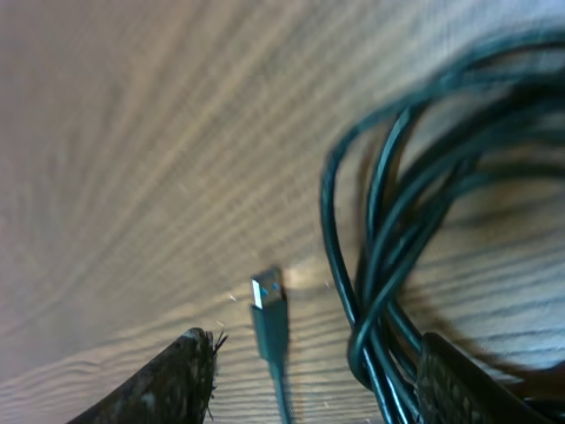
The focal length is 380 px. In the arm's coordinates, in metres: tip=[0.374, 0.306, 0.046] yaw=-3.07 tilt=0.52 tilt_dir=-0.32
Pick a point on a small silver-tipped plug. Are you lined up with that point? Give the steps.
Small silver-tipped plug: pixel (268, 309)
Where the gripper would land: (386, 279)
Offset right in the image ≈ -0.053 m
Offset up in the image ≈ -0.025 m
Image right, in the arm's axes = (cos(yaw), sin(yaw)) = (cos(-3.07), sin(-3.07)) = (-0.997, -0.072)
Image up, in the arm's axes = (-sin(yaw), cos(yaw)) = (0.072, -0.997)
Move = offset right × image right + offset up × image up = -0.053 × (-0.997, -0.072) + (-0.025) × (0.072, -0.997) = (0.051, 0.029) m
Goal = tip + move = (0.374, 0.306) + (0.051, 0.029) = (0.425, 0.335) m
Length of the move = √(0.051² + 0.029²) = 0.059 m
Lined up (within 0.02 m)? 0.059 ≥ 0.02, so no
